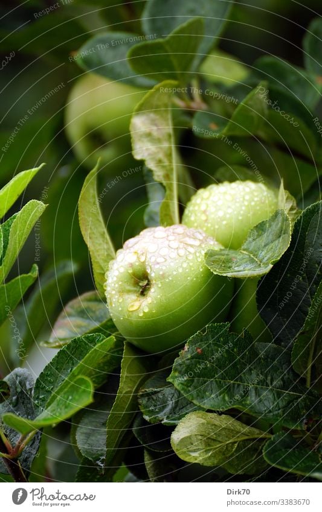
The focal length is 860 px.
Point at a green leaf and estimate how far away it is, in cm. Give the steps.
Location: (243, 377)
Opposite edges: (180, 353), (320, 407)
Apparent size = sqrt((320 - 180)**2 + (407 - 353)**2) = 150 px
Actual size ~ 6.9 cm
Distance from the camera = focal length * actual size / apparent size = 860 * 6.9 / 150 = 39.6 cm
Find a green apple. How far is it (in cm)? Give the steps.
Location: (232, 232)
Opposite edges: (227, 181), (254, 338)
Apparent size = sqrt((254 - 227)**2 + (338 - 181)**2) = 159 px
Actual size ~ 8.2 cm
Distance from the camera = focal length * actual size / apparent size = 860 * 8.2 / 159 = 44.4 cm
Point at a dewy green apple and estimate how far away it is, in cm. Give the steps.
Location: (165, 287)
Opposite edges: (133, 343), (199, 230)
Apparent size = sqrt((199 - 133)**2 + (343 - 230)**2) = 131 px
Actual size ~ 6.2 cm
Distance from the camera = focal length * actual size / apparent size = 860 * 6.2 / 131 = 40.7 cm
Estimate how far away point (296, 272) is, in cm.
41.5
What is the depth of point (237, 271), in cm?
38.8
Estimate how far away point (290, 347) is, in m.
0.419
